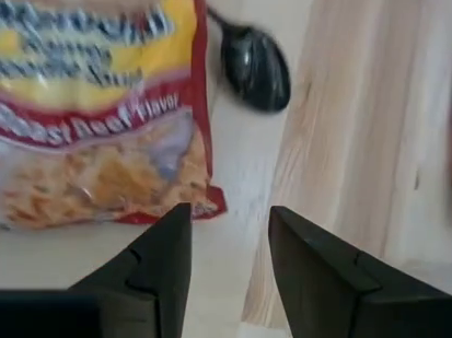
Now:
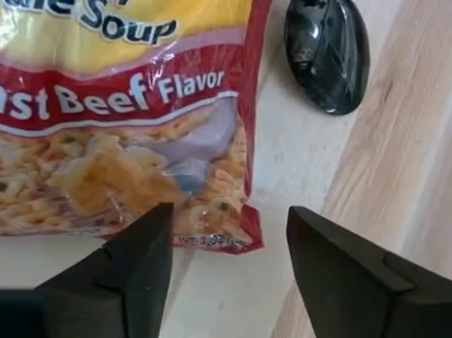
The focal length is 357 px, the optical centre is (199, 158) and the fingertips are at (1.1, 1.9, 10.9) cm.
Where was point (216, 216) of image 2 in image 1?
[188, 192]
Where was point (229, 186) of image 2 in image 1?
[195, 171]
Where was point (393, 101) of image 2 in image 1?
[313, 97]
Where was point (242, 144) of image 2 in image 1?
[200, 141]
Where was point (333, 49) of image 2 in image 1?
[262, 68]
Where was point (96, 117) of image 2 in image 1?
[101, 137]
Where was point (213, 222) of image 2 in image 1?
[188, 197]
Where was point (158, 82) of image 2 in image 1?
[136, 109]
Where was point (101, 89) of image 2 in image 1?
[102, 118]
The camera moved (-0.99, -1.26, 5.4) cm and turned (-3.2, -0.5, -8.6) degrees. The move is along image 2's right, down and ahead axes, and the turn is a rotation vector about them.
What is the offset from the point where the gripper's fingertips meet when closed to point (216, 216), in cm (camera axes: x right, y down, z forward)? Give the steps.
Same point in image 1: (188, 192)
Lens distortion: small
With the camera's turn undone = (188, 192) rotated by (3.2, 0.5, 8.6) degrees = (188, 170)
Parallax in y = 170 - 216 = -46 px
Pixels from centre = 170 - 158 = 12 px
Depth = (focal length * move down - pixels from centre * move ahead) / parallax = (357 * (-1.26) - 12 * 5.4) / (-46) = (-449.82 - 64.8) / (-46) = -514.62 / (-46) = 11.2 cm
Right of the camera = (x - centre x) * depth / focal length = (216 - 199) * 11.2 / 357 = 0.5 cm
Down from the camera = (y - centre y) * depth / focal length = (216 - 158) * 11.2 / 357 = 1.8 cm
From the fingertips = (right, down, depth) - fingertips = (0.5, 1.8, 11.2) - (1.1, 1.9, 10.9) = (-0.6, -0.1, 0.3) cm
Between the fingers? yes
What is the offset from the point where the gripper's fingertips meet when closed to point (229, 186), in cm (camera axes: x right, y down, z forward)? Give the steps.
Same point in image 1: (195, 171)
Lens distortion: small
With the camera's turn undone = (195, 171) rotated by (3.2, 0.5, 8.6) degrees = (198, 151)
Parallax in y = 151 - 186 = -35 px
Pixels from centre = 151 - 158 = -7 px
Depth = (focal length * move down - pixels from centre * move ahead) / parallax = (357 * (-1.26) - (-7) * 5.4) / (-35) = (-449.82 - (-37.8)) / (-35) = -412.02 / (-35) = 11.8 cm
Right of the camera = (x - centre x) * depth / focal length = (229 - 199) * 11.8 / 357 = 1.0 cm
Down from the camera = (y - centre y) * depth / focal length = (186 - 158) * 11.8 / 357 = 0.9 cm
From the fingertips = (right, down, depth) - fingertips = (1.0, 0.9, 11.8) - (1.1, 1.9, 10.9) = (-0.1, -1.0, 0.9) cm
Between the fingers? maybe
